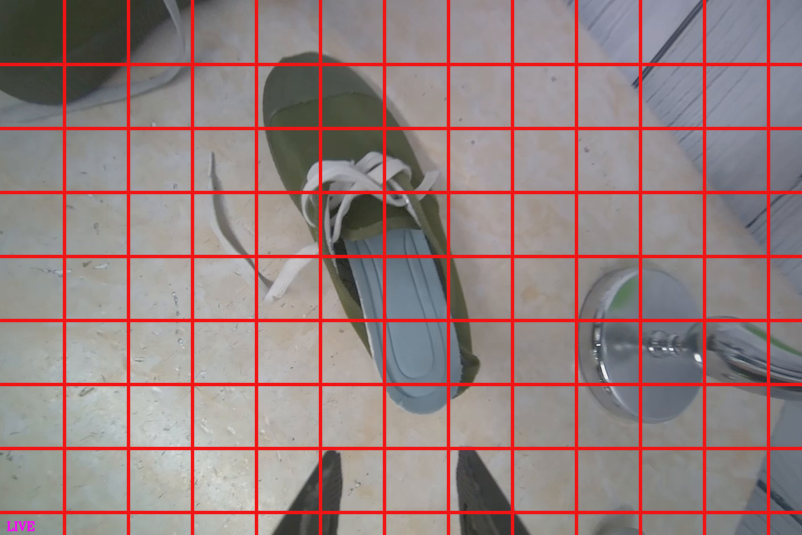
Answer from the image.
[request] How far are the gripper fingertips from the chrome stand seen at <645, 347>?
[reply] about 31 centimeters
